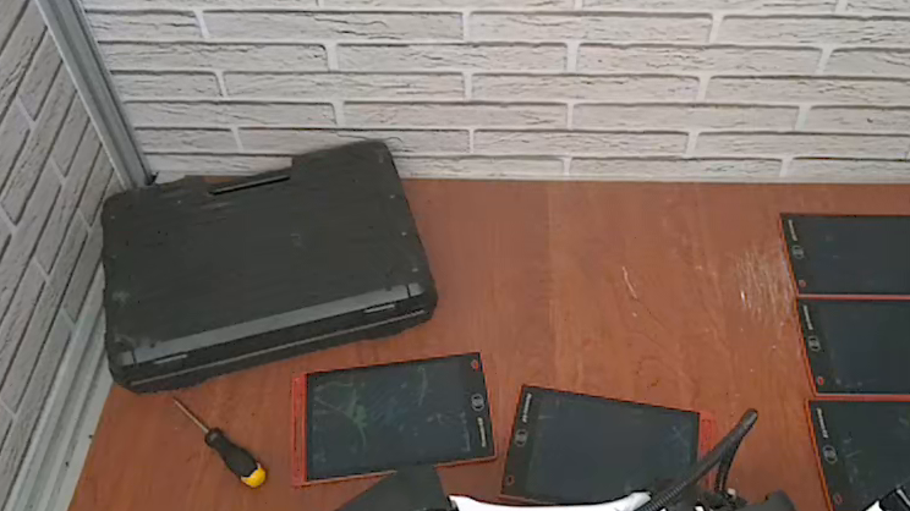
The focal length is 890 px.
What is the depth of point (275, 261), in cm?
106.0
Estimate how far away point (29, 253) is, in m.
1.004
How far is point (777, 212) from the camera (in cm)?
119.8
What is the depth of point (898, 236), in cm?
118.7
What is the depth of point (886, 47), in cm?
110.6
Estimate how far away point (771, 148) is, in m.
1.234
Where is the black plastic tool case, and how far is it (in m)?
(322, 248), 1.080 m
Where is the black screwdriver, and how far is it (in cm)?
(252, 474), 93.3 cm
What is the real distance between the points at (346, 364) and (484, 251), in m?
0.222
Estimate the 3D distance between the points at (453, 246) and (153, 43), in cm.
45.1
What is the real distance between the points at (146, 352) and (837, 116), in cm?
91.7
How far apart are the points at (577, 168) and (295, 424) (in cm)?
53.2
